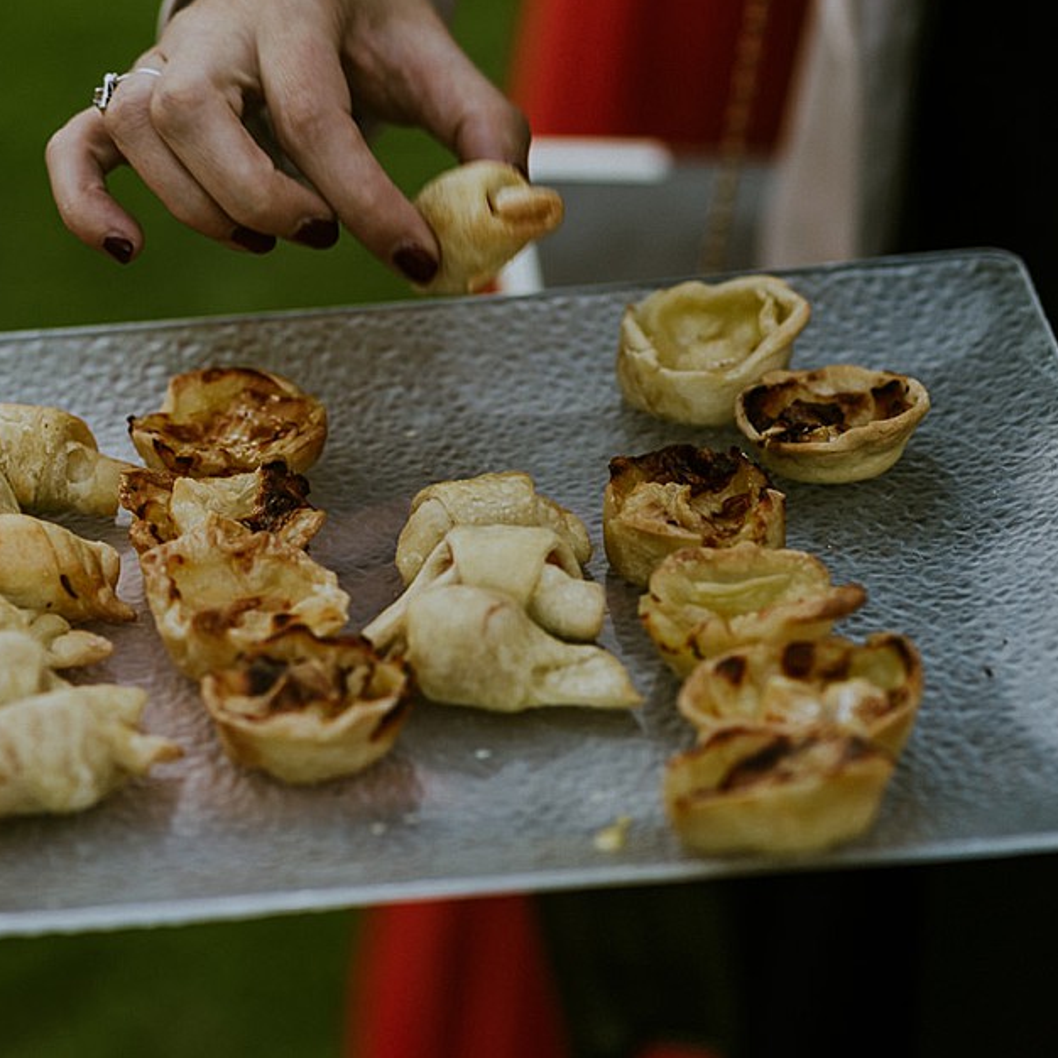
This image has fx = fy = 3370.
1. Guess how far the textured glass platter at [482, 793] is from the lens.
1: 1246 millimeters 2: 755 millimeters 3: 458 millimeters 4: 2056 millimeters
2
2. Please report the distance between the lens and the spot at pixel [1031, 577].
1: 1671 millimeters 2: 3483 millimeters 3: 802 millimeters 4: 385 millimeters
3
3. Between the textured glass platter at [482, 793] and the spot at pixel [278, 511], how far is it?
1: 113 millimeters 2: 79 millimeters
1
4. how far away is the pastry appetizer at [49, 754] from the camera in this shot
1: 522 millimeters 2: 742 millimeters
2
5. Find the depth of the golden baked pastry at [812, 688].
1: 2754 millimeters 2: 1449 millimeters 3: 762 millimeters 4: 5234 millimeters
3
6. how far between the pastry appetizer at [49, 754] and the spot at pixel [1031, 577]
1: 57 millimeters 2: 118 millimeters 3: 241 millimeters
3
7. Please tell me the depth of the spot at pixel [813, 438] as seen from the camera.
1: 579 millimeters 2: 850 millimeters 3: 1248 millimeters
2
